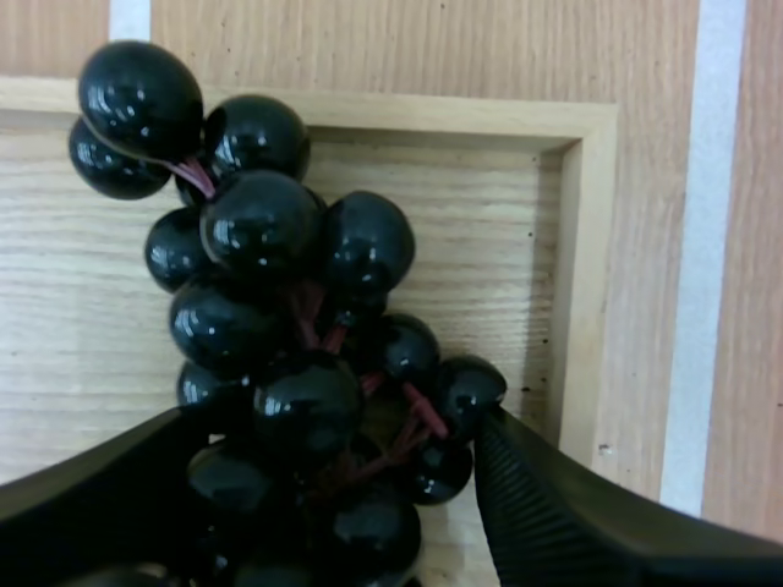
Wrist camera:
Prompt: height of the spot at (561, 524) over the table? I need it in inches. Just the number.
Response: 2.7

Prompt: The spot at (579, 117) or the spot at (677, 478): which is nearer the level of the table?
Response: spot at (677, 478)

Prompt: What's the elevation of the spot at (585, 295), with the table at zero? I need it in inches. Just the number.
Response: 0.9

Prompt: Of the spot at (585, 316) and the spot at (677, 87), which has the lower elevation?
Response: spot at (677, 87)

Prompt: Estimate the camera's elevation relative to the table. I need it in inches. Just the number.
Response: 5.3

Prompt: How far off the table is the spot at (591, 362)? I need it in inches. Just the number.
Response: 0.9

